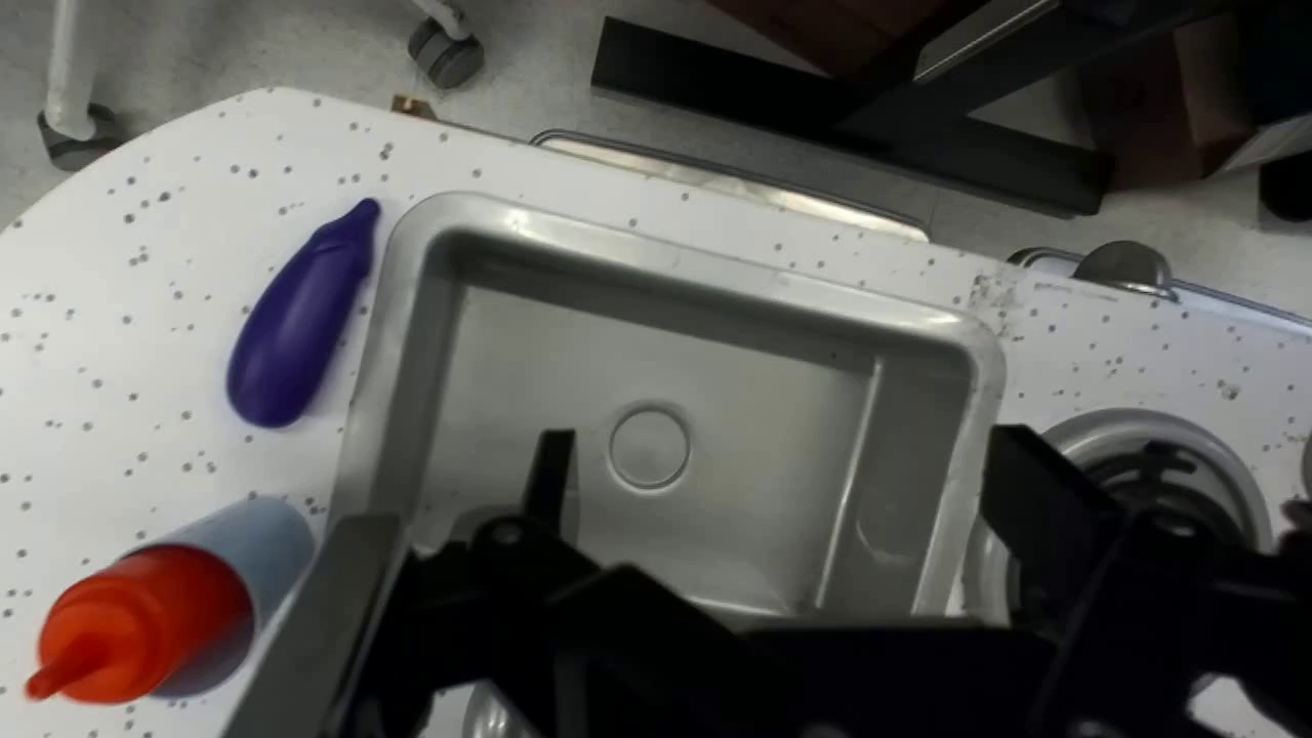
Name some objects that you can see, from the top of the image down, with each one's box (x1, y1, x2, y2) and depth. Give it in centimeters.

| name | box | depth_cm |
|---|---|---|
| black metal stand | [591, 0, 1233, 216] | 73.2 |
| cardboard box | [1079, 15, 1257, 190] | 79.0 |
| black caster wheel | [408, 18, 485, 89] | 74.1 |
| black caster wheel | [37, 104, 127, 172] | 72.3 |
| metal sink | [332, 194, 1004, 620] | 36.3 |
| purple toy eggplant | [227, 199, 380, 427] | 25.6 |
| stove burner | [1008, 441, 1246, 636] | 31.5 |
| orange squeeze bottle | [27, 545, 252, 704] | 19.7 |

